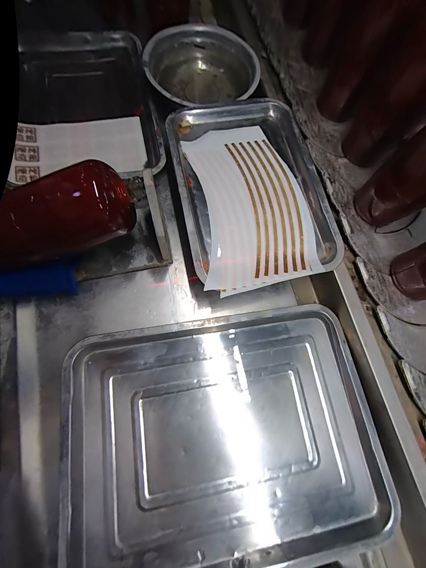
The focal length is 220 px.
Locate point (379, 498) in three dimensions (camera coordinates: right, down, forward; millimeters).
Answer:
(204, 263, 268)

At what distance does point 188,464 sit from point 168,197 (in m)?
0.39

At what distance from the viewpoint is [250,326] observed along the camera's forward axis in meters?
0.32

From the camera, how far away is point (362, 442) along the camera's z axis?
28.6 centimetres

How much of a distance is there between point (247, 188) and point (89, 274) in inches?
10.51

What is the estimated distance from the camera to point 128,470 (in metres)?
0.26

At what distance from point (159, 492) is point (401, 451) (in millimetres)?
301

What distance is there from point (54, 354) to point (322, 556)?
397mm

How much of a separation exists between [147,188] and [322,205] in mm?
241

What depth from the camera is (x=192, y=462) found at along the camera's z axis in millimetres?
275

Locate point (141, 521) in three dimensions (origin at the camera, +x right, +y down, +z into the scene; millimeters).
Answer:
(-82, 274, 252)

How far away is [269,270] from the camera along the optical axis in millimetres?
282

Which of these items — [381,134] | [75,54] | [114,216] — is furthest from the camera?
[75,54]

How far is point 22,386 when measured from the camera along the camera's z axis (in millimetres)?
277

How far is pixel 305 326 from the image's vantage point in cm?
33.2

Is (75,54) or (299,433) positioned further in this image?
(75,54)

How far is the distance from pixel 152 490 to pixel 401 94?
1.986 ft

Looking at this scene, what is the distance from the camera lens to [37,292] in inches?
11.26

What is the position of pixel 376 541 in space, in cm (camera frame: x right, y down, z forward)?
(18.7, 29.5, 25.1)

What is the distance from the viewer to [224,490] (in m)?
0.27

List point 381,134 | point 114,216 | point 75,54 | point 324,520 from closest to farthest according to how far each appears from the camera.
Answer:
point 114,216 → point 324,520 → point 381,134 → point 75,54

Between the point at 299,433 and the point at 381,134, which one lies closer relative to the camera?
the point at 299,433

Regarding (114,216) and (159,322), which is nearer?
(114,216)
